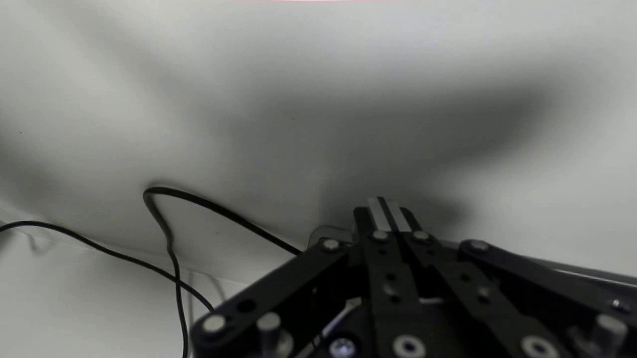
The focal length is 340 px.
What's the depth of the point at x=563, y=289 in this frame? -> 98 millimetres
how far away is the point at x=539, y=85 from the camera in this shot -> 148 millimetres
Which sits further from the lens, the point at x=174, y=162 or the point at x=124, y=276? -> the point at x=124, y=276
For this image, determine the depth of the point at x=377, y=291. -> 90 millimetres
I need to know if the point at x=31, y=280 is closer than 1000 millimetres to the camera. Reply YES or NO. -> YES
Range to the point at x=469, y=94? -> 160 millimetres
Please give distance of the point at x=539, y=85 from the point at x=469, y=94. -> 28 millimetres
